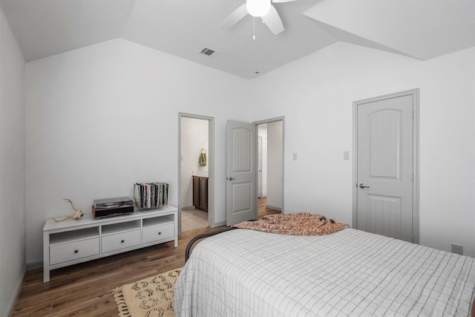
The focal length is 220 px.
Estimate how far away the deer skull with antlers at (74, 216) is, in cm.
264.3
